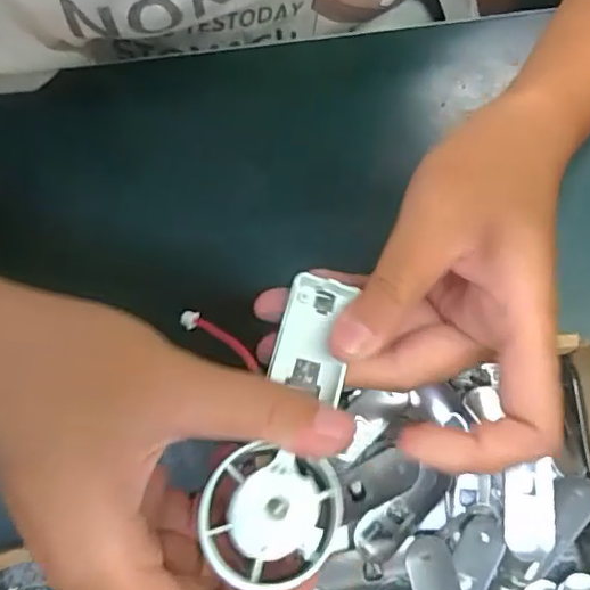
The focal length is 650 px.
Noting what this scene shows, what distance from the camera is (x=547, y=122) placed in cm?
22.2

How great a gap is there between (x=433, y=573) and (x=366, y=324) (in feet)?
0.412

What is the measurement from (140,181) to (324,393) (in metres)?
0.241

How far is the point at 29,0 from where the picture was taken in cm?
28.0

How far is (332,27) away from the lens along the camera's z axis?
0.381 m

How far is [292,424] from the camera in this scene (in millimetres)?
194

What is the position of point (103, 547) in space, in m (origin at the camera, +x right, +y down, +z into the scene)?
(-0.047, 0.062, 0.179)

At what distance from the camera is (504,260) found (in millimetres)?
197

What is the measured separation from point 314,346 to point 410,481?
93 millimetres

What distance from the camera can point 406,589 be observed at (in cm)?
27.6

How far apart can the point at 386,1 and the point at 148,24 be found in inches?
5.47

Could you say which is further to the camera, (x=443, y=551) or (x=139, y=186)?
(x=139, y=186)

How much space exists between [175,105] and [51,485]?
281 millimetres

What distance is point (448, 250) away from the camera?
206 mm

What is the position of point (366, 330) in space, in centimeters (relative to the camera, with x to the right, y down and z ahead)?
(2.4, 1.1, 21.2)

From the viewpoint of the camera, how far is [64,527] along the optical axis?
181mm

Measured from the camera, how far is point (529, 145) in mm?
217

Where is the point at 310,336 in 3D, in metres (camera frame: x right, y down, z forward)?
(0.006, 0.013, 0.225)

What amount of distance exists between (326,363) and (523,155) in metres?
0.098
